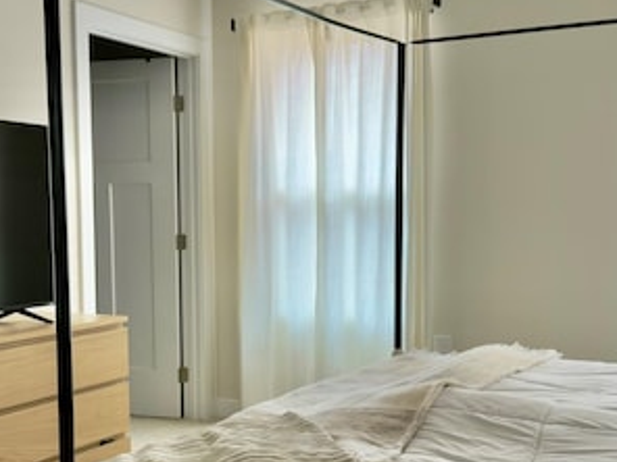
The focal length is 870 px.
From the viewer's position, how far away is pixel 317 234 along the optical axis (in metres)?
4.80

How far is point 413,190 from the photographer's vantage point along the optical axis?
180 inches

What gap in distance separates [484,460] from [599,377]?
1196mm

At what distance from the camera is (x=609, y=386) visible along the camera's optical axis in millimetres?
2910

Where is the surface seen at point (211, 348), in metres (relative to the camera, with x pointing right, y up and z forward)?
(-0.58, -0.71, 5.18)

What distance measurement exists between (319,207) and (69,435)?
2962 mm

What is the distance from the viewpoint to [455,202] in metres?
4.59

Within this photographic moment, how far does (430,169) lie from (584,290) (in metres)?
0.98

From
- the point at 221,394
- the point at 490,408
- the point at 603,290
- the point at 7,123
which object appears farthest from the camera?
the point at 221,394

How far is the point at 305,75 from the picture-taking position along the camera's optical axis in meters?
4.85

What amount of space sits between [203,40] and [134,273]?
4.74 feet

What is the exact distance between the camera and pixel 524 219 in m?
4.45

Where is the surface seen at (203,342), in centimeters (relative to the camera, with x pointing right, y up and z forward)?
(-63, -67, 517)

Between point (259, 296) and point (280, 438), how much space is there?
2.94 m

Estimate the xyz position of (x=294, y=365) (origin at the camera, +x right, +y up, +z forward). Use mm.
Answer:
(-78, -761, 4891)

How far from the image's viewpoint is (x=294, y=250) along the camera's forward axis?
490 centimetres

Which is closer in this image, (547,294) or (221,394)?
(547,294)

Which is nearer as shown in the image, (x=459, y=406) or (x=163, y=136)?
(x=459, y=406)

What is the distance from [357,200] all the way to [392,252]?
339 millimetres

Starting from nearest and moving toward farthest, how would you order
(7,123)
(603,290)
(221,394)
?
(7,123) < (603,290) < (221,394)

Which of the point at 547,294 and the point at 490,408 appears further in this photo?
the point at 547,294

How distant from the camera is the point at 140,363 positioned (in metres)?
5.33

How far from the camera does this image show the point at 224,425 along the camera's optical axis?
2.19m
